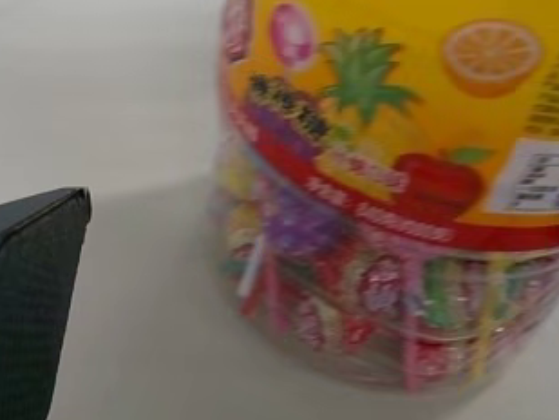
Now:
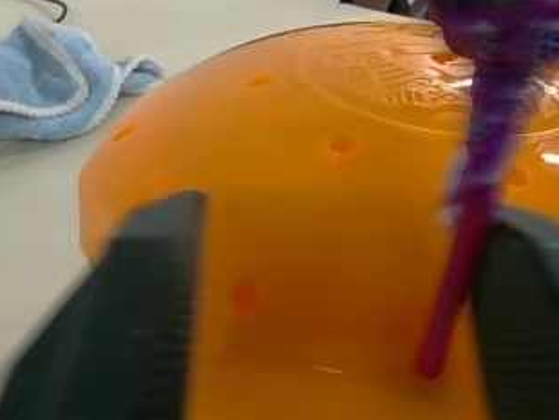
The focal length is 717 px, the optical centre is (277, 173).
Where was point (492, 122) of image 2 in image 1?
moved
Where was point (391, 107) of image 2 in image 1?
out of view
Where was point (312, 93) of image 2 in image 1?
out of view
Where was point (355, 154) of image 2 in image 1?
out of view
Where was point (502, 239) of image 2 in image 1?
on the gripper
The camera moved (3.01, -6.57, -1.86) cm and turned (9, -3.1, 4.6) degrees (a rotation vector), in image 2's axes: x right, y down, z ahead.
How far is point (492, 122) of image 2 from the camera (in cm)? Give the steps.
In image 1: it moved, so can't triangulate
Depth ~ 9.3 cm
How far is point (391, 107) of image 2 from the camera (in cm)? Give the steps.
In image 1: out of view, so can't triangulate
Depth ~ 15.8 cm
